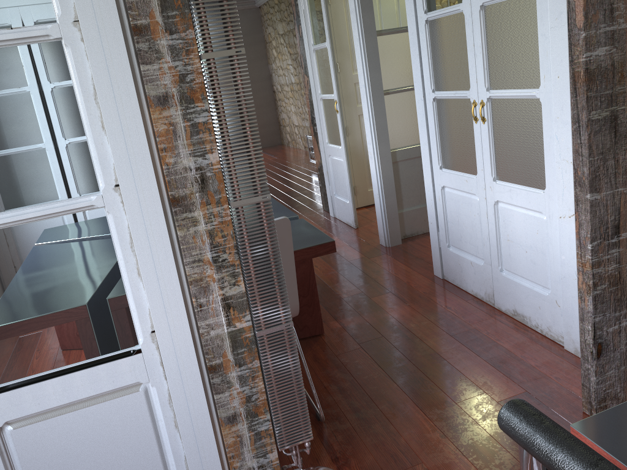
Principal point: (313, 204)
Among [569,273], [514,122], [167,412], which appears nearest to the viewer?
[167,412]

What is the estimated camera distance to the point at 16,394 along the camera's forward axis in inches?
56.8

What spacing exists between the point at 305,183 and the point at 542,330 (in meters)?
4.68

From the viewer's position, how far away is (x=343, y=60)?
512 centimetres

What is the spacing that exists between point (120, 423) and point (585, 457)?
139cm

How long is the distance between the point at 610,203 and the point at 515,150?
0.76m

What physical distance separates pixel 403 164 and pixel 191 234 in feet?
9.73

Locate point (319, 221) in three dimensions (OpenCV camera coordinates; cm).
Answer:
(6, 16, 521)

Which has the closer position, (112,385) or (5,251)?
(5,251)

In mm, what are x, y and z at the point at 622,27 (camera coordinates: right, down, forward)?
(981, -564, 1722)

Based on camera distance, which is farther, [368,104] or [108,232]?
[368,104]

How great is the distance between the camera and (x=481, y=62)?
2624mm

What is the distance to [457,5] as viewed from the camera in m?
2.72

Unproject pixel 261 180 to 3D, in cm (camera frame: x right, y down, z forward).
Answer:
(-15, -7, 152)

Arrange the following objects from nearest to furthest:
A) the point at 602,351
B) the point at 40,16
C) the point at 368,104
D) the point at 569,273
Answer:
the point at 40,16, the point at 602,351, the point at 569,273, the point at 368,104

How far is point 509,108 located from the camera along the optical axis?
2.53 m

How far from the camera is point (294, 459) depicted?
178 centimetres

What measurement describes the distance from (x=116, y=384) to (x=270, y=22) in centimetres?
966

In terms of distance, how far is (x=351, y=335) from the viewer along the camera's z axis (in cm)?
293

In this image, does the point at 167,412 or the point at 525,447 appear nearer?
the point at 525,447

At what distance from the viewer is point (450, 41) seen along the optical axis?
2.86 meters

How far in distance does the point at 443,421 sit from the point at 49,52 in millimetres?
1874

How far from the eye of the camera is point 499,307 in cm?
294
